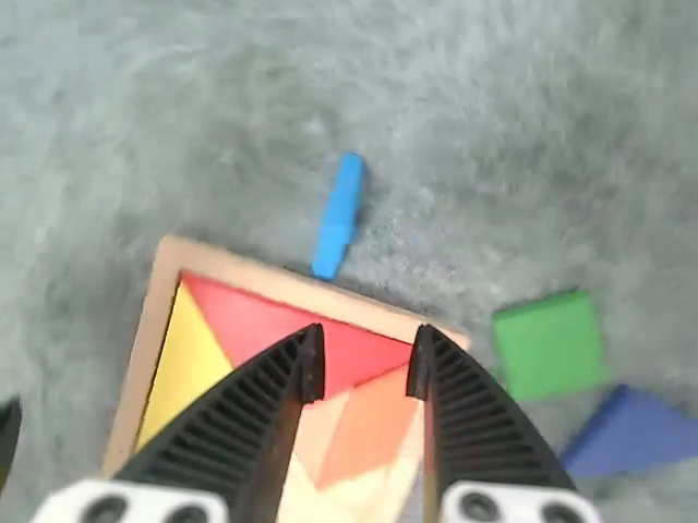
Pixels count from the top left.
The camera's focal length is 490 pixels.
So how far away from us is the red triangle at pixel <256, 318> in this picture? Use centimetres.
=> 18.8
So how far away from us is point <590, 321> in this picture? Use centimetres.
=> 18.2
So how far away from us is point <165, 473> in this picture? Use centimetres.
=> 7.6
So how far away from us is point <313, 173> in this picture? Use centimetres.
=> 18.3
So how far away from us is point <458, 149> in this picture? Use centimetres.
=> 17.9
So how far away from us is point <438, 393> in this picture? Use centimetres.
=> 10.0
